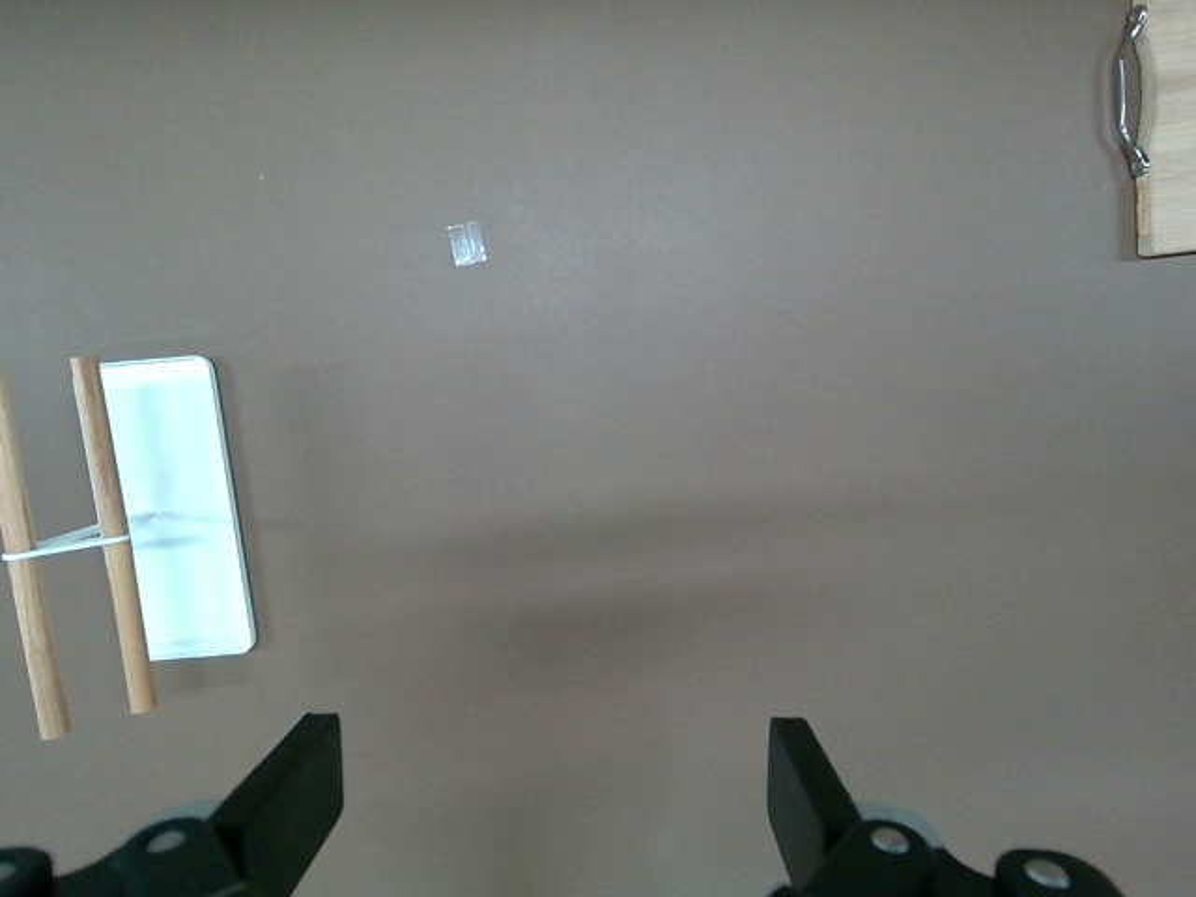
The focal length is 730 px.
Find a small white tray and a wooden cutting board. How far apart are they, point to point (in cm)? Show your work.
Small white tray: pixel (163, 400), depth: about 56.2 cm
Wooden cutting board: pixel (1168, 36), depth: about 52.5 cm
Difference across the image: about 79.9 cm
Depth difference = 56.2 - 52.5 = 3.7 cm
Distance = sqrt(difference across the image^2 + depth difference^2) = sqrt(79.9^2 + 3.7^2) = 80.0 cm
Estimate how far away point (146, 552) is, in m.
0.578
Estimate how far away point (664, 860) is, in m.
0.617
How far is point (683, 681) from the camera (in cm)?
59.5
